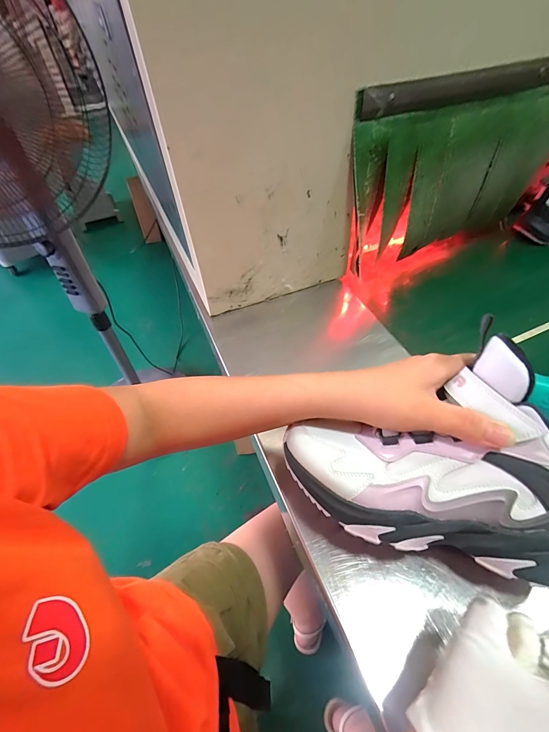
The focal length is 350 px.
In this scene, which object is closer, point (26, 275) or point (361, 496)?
point (361, 496)

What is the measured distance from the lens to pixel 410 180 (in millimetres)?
519

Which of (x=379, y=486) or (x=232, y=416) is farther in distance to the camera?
(x=232, y=416)

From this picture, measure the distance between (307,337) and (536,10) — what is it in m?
0.48

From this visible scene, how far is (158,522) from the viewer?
1.09m

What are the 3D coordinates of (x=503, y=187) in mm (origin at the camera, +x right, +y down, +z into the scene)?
(378, -284, 594)

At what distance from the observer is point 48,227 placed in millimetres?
750

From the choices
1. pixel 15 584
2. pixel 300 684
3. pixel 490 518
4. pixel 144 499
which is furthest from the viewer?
pixel 144 499

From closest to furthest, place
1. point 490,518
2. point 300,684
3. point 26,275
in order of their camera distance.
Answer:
point 490,518, point 300,684, point 26,275

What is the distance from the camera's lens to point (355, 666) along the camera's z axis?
78.1 centimetres

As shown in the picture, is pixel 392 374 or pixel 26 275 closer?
pixel 392 374

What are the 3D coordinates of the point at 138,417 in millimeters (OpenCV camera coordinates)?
(-120, 50, 311)

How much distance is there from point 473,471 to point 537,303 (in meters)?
0.80

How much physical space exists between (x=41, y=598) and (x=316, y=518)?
25.6cm

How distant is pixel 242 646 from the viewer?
41.2cm

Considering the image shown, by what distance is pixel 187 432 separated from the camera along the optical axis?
1.019ft

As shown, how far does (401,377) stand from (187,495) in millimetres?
1053

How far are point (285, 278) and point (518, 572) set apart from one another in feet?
1.48

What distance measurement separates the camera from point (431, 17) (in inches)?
15.16

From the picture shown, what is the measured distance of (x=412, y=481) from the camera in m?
0.25

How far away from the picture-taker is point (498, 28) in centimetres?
45.9

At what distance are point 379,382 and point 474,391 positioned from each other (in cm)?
6.7

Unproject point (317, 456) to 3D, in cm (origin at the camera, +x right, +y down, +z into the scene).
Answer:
(3.7, 8.0, 28.5)
